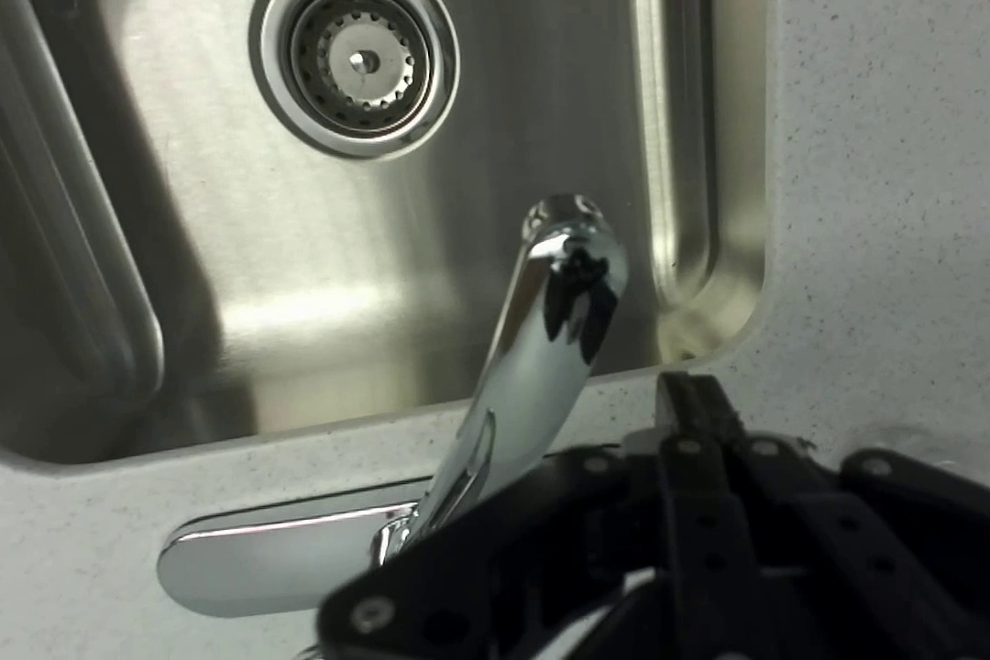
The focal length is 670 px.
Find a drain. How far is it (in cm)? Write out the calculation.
Pixel: (357, 56)
Endpoints: (258, 78), (456, 78)
Apparent size = 456 − 258 = 198 px
Real size ≈ 11.8 cm
Depth = focal length × real size ÷ apparent size = 670 × 11.8 ÷ 198 = 39.9 cm
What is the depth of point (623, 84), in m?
0.424
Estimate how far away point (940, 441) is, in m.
0.390
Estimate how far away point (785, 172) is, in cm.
31.1
